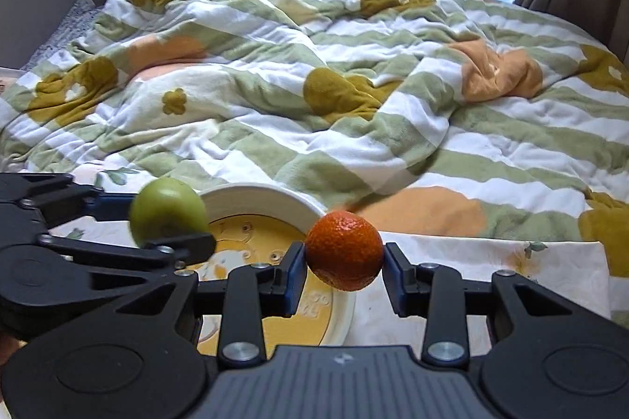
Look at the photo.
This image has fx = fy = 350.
> If the robot visits the mandarin near (x=343, y=246) first and then the yellowish fruit near (x=166, y=208), which way does it travel between them, left or right?
left
> If the yellowish fruit near (x=166, y=208) drifted to the right in the image and the mandarin near (x=343, y=246) didn't move, would the two get closer horizontally?
yes
